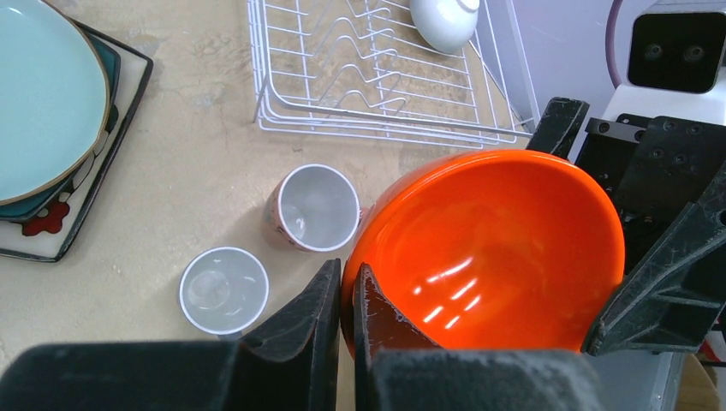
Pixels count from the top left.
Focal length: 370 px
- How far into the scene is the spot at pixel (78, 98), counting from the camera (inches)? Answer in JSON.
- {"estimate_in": 12.1}
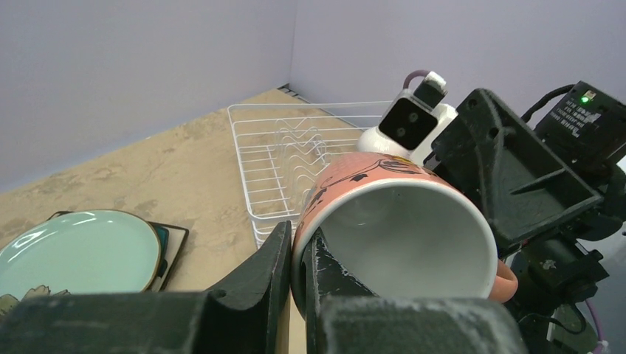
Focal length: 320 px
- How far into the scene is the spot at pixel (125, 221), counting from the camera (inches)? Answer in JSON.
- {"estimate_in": 18.6}
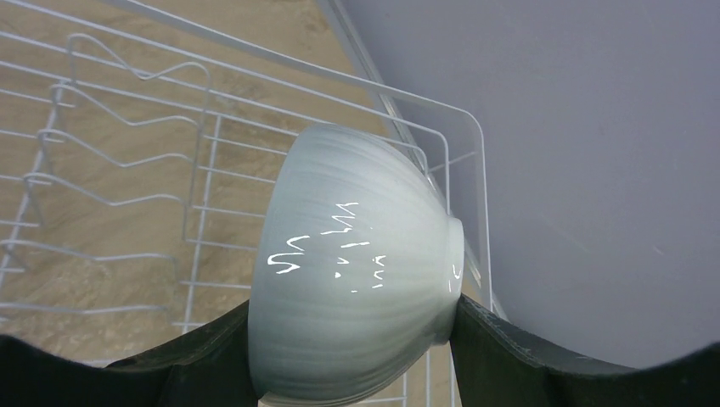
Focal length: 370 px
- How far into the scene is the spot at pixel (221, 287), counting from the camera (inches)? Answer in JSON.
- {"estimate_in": 12.1}
